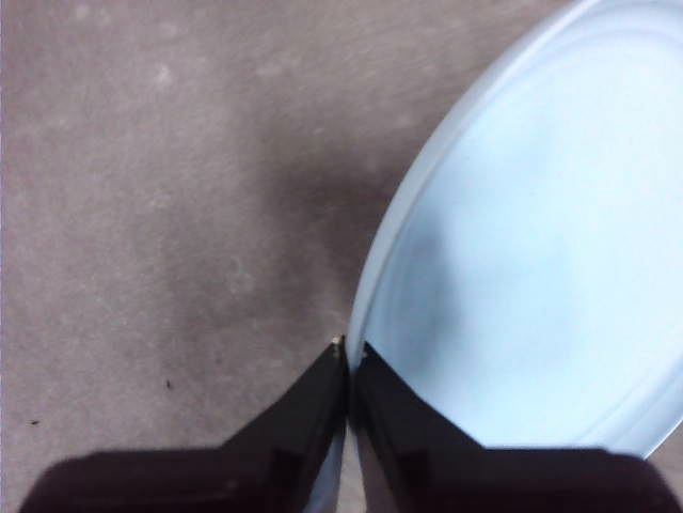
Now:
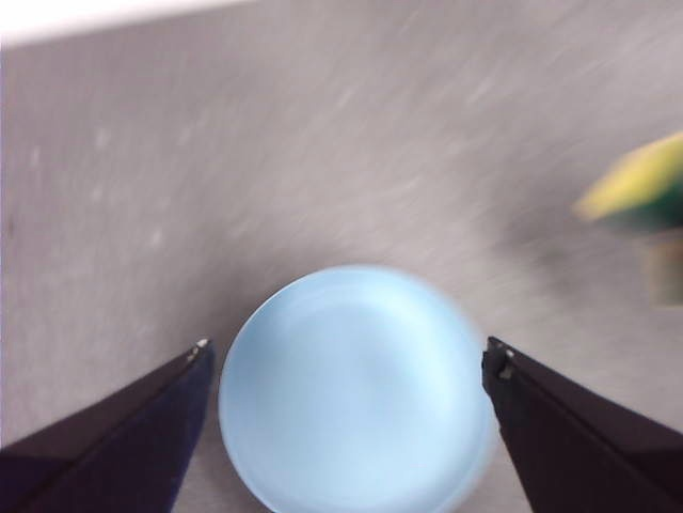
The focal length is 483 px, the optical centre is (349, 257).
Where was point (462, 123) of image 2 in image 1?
out of view
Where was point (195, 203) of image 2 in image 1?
[219, 27]
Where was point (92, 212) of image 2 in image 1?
[84, 39]
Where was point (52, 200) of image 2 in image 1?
[35, 23]
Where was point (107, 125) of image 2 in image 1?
out of view
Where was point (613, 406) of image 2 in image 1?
on the gripper
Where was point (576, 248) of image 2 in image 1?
out of view
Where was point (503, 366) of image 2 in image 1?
on the gripper
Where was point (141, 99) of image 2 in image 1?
out of view
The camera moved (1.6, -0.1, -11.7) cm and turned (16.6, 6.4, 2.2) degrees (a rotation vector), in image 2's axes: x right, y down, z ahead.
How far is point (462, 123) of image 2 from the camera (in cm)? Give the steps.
In image 1: out of view, so can't triangulate
Estimated depth ≈ 56.1 cm
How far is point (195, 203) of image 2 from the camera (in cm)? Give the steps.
In image 1: (219, 27)
Lens distortion: small
Without the rotation = (219, 27) rotated by (-16.6, -6.4, -2.2) degrees = (167, 182)
Disparity in x = 167 − 195 = -28 px
Pixels from centre = 167 − 349 = -182 px
Depth = (focal length × move right − pixels from centre × move ahead) ÷ disparity = (483 × 1.6 − (-182) × (-11.7)) ÷ (-28) = (772.8 − 2129.4) ÷ (-28) = -1356.6 ÷ (-28) = 48.4 cm
